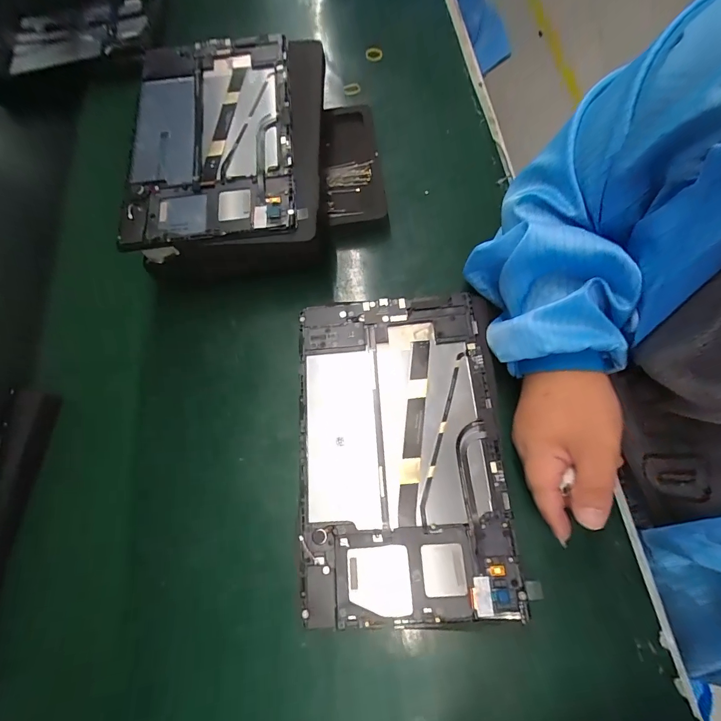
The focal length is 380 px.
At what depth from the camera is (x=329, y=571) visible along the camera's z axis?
0.27 m

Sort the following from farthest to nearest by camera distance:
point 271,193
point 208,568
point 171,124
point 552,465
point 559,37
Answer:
point 559,37, point 171,124, point 271,193, point 208,568, point 552,465

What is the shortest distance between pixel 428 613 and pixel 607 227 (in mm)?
283

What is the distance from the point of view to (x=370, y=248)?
38.3 cm

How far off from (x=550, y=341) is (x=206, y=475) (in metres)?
0.29

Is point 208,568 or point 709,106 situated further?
point 208,568

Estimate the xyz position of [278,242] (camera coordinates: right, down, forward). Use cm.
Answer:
(-6.8, -9.9, 31.9)

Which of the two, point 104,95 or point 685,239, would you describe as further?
point 104,95

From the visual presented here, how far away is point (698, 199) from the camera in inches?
7.23

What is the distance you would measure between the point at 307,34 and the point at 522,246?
0.53 m

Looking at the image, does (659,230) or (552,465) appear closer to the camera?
(659,230)

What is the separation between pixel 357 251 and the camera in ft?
1.25

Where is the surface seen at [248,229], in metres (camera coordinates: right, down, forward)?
(-0.094, -0.110, 0.322)

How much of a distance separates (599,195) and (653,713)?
1.092 ft

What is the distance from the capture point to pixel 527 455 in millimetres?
258

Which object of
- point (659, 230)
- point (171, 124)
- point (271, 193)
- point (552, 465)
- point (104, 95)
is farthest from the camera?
point (104, 95)

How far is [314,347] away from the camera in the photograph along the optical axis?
0.33 metres

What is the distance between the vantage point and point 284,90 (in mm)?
372

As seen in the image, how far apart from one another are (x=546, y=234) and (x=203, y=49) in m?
0.41

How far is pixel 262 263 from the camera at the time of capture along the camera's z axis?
35.4 centimetres

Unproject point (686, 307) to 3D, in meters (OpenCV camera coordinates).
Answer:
(0.175, -0.028, 0.206)

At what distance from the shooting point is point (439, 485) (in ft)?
0.93

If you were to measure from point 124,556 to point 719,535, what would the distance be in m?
0.40
